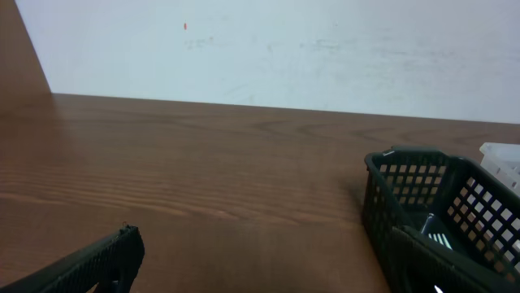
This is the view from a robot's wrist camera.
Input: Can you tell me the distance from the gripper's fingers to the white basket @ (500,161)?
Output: The white basket @ (500,161) is 34 centimetres away.
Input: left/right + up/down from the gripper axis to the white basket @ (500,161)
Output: It's 27 centimetres right and 7 centimetres down.
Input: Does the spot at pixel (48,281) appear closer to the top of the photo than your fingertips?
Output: No.
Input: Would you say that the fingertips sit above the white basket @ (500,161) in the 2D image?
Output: No.
